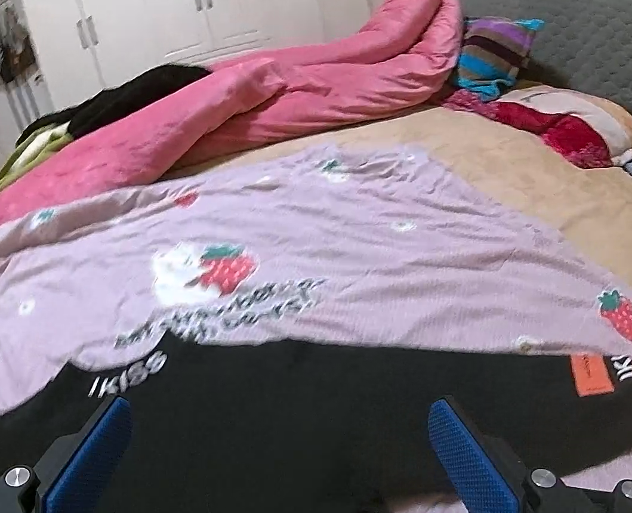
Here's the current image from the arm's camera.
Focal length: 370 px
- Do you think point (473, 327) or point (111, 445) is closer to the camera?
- point (111, 445)
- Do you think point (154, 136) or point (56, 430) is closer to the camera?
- point (56, 430)
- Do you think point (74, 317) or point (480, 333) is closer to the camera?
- point (480, 333)
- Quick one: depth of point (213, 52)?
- 2.155 metres
